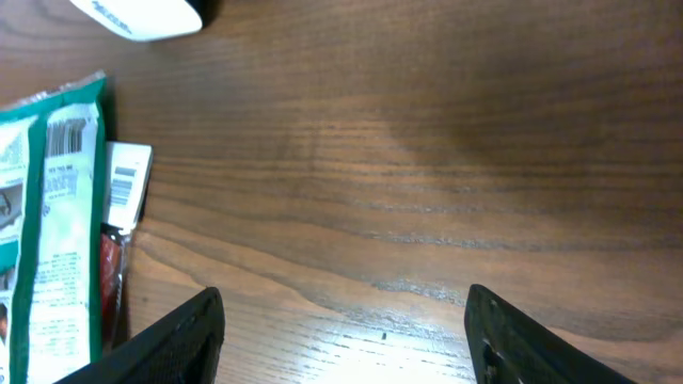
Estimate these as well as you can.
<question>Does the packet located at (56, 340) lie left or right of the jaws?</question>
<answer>Left</answer>
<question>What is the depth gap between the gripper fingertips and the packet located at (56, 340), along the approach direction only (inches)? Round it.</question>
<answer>4 in</answer>
